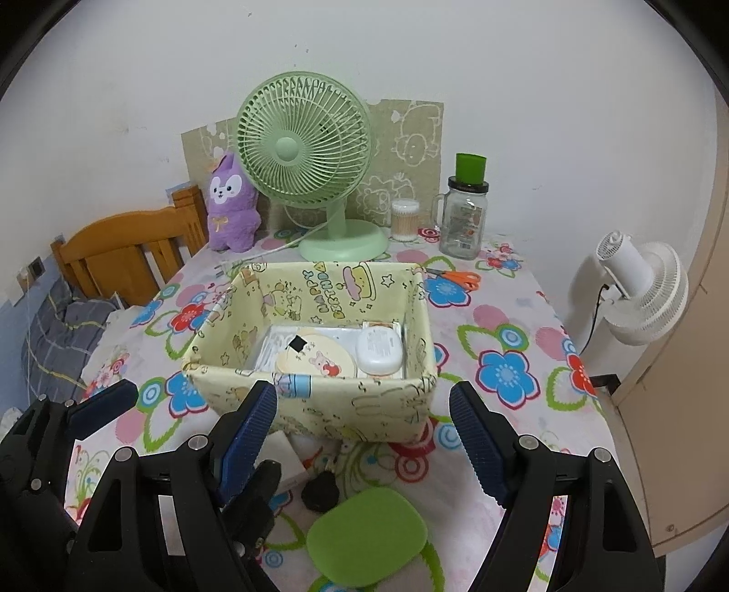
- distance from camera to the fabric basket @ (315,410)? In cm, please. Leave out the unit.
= 19.6
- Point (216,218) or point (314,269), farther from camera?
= point (216,218)
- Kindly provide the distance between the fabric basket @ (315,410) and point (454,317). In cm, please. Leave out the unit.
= 24.0
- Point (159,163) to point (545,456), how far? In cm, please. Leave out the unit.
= 85.3
